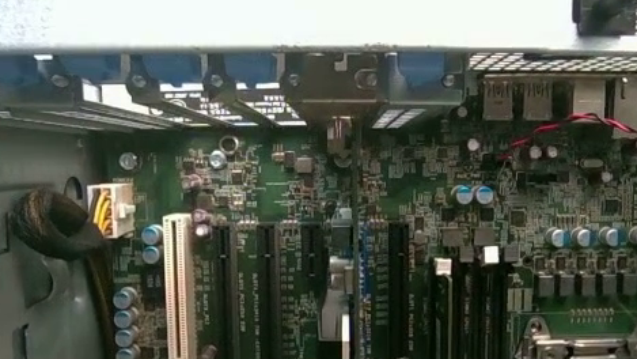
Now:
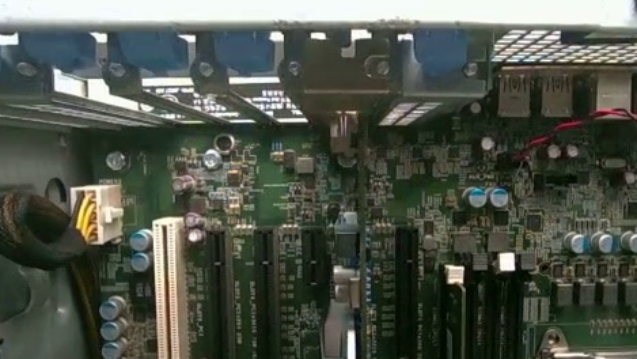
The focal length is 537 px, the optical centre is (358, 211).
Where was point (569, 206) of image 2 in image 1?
[550, 203]
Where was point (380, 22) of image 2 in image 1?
[365, 46]
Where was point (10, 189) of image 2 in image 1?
[35, 187]
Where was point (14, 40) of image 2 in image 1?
[48, 56]
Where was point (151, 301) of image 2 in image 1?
[161, 291]
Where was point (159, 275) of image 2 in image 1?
[169, 267]
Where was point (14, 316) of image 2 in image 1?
[38, 302]
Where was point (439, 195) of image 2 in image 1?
[429, 192]
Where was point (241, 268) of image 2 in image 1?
[244, 261]
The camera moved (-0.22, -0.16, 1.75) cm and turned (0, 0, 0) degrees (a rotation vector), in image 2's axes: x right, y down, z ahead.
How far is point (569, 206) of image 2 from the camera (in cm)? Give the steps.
Match in image 1: (550, 203)
Lens distortion: small
With the camera's turn undone = (550, 203) rotated by (0, 0, 0) degrees = (550, 203)
Shift in x = 550 - 569 = -19 px
Pixels from centre = 550 - 358 = 192 px
Depth = (focal length × move right - pixels from centre × move ahead) / shift = (537 × (-0.22) - 192 × 1.75) / (-19) = (-118.14 - 336) / (-19) = -454.14 / (-19) = 23.9 cm
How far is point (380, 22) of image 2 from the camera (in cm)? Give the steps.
Match in image 1: (365, 46)
Lens distortion: small
With the camera's turn undone = (365, 46) rotated by (0, 0, 0) degrees = (365, 46)
Shift in y = 46 - 22 = 24 px
Pixels from centre = 46 - 211 = -165 px
Depth = (focal length × move down - pixels from centre × move ahead) / shift = (537 × (-0.16) - (-165) × 1.75) / 24 = (-85.92 - (-288.75)) / 24 = 202.83 / 24 = 8.5 cm
